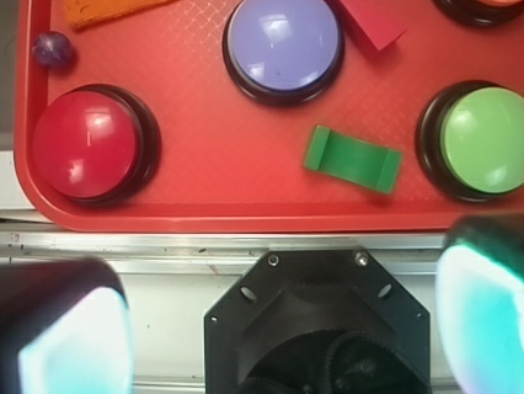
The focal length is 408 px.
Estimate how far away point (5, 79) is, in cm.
36.1
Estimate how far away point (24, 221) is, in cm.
29.1
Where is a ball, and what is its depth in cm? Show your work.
Location: (54, 51)
Endpoints: (35, 45), (73, 56)
Size in the image = √((73 - 35)² + (56 - 45)²) = 40 px
True size ≈ 2.6 cm
Distance = focal length · true size / size in the image = 408 · 2.6 / 40 = 26.5 cm
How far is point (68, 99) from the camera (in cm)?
26.1
